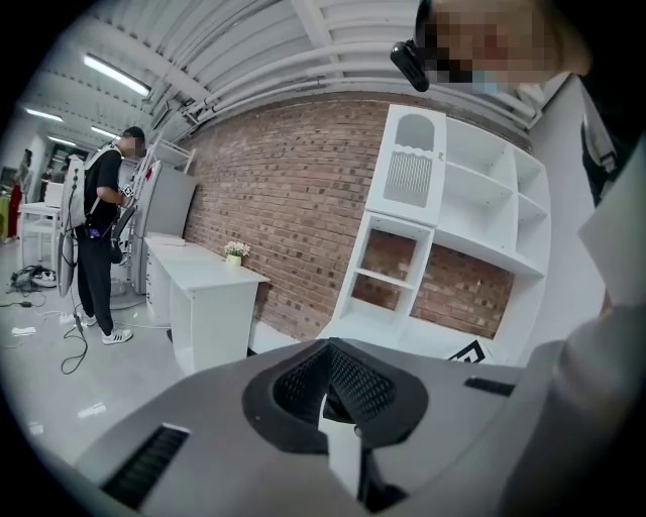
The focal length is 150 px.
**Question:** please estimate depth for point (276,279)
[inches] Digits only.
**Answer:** 42.6

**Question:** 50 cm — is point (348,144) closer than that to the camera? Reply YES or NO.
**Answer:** NO.

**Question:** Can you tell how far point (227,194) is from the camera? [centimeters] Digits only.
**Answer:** 130.3

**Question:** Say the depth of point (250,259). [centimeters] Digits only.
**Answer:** 116.5

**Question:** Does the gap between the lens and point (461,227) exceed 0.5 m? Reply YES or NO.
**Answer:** YES.

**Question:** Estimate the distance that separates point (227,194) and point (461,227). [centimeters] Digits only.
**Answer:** 190.0

